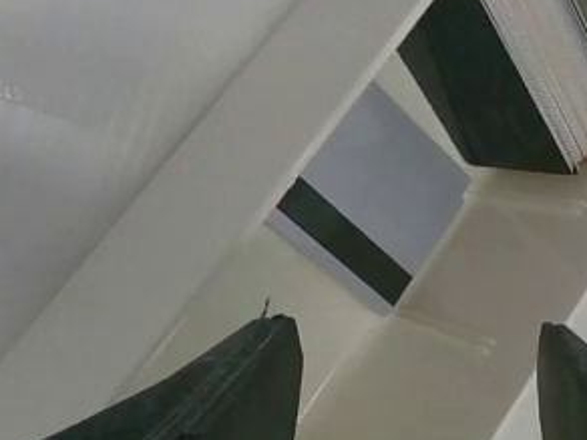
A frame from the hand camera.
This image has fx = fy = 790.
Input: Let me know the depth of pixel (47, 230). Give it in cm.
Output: 23.0 centimeters.
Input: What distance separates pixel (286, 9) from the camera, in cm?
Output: 25.3 centimeters.
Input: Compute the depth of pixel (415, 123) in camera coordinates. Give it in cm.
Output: 27.4 centimeters.
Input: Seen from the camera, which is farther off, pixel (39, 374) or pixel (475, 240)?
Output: Pixel (475, 240).
